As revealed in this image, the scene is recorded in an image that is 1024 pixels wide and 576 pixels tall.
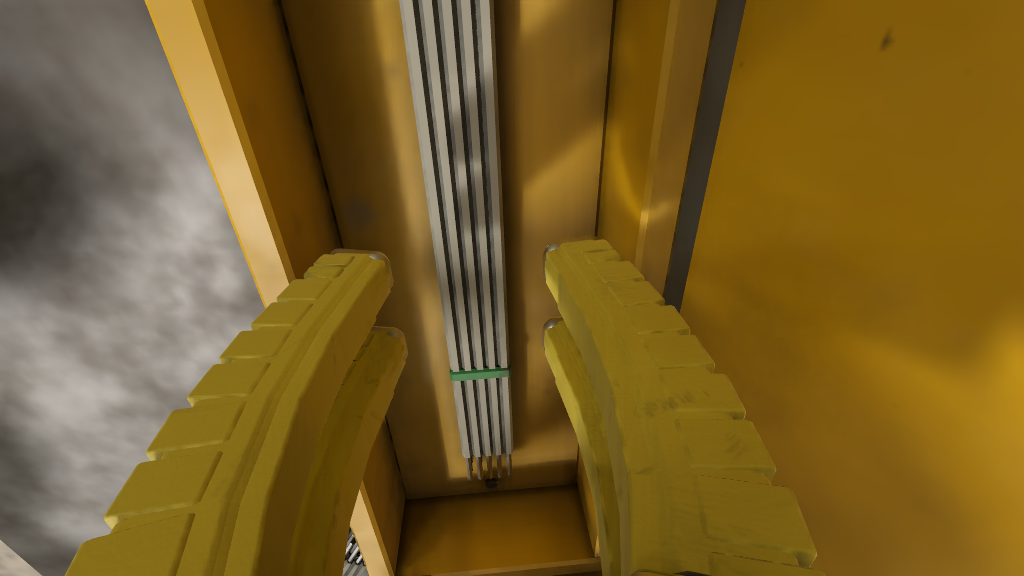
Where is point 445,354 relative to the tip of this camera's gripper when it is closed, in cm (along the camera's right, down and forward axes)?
(-2.5, 3.2, 10.9)

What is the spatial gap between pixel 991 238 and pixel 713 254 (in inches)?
2.84

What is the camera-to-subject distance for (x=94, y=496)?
316 millimetres

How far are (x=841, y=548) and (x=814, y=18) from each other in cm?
14.4

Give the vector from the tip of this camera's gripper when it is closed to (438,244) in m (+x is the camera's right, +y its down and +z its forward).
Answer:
(-0.020, -0.027, 0.051)

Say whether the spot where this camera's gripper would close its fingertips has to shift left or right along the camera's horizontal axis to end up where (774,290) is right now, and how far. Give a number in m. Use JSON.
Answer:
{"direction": "right", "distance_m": 0.093}

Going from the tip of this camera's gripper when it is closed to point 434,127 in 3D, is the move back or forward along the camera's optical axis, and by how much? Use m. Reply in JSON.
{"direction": "forward", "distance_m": 0.027}

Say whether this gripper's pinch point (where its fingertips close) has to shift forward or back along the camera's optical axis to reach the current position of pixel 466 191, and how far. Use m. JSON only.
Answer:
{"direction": "forward", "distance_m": 0.040}

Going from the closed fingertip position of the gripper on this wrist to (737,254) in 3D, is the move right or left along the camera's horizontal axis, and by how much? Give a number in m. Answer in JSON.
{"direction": "right", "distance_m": 0.087}

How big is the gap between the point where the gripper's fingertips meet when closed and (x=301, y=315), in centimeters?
5.5

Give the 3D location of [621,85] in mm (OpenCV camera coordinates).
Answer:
(44, -81, 173)

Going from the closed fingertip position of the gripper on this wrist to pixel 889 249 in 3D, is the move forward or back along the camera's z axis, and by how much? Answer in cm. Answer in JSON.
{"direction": "back", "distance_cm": 4.7}

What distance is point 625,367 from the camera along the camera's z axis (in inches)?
3.48

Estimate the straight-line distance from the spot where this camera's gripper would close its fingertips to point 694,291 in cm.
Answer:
8.5

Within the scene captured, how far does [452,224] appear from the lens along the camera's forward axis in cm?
19.3

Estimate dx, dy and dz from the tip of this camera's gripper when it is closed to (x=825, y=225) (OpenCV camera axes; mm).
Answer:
(94, -23, -34)

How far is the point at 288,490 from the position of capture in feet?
0.242

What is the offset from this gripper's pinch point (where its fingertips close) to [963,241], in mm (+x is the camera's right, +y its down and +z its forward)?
(103, -16, -60)

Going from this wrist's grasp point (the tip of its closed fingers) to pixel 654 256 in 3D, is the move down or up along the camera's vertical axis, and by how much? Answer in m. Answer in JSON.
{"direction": "up", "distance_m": 0.019}
